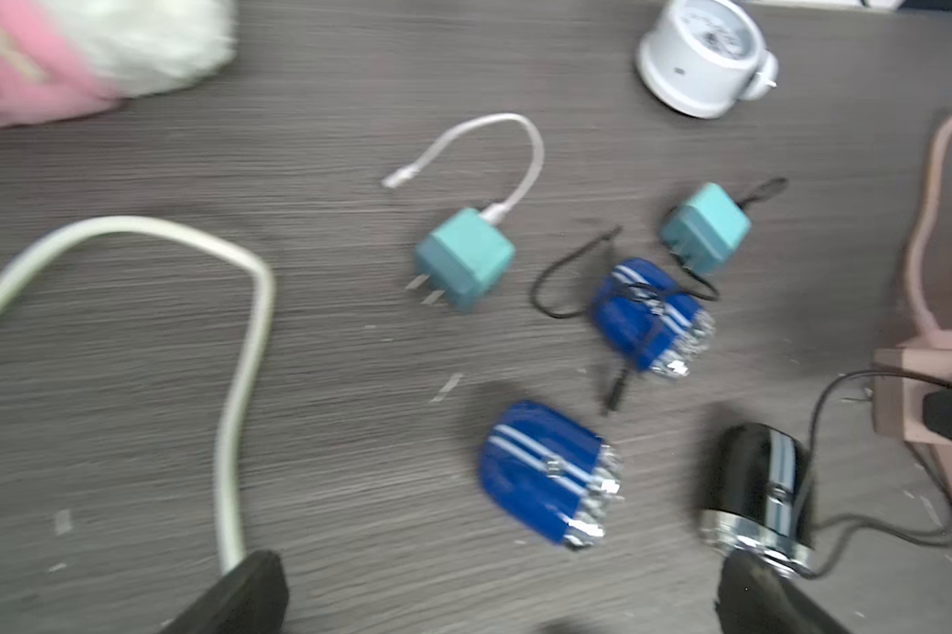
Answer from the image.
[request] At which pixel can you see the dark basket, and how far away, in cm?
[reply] No dark basket in view, so I can't say.
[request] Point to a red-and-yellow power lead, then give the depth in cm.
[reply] No red-and-yellow power lead in view, so I can't say.
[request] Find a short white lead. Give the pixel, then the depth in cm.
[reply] (535, 166), 33.9 centimetres
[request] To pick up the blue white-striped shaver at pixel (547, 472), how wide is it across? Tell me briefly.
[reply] 6.7 centimetres wide.
